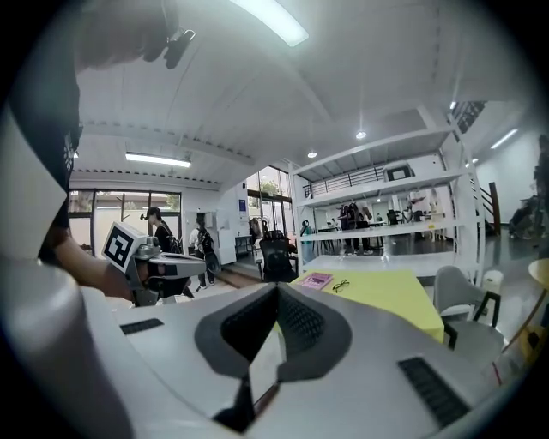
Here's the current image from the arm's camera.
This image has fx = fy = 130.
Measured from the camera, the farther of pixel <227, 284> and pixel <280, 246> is pixel <227, 284>.
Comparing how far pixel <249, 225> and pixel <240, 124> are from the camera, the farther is pixel <249, 225>.
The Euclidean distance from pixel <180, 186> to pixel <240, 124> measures 2.99m.
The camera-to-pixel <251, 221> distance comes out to 5.15m.
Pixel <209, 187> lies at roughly 3.93m from the camera.
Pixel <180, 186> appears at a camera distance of 3.48m.
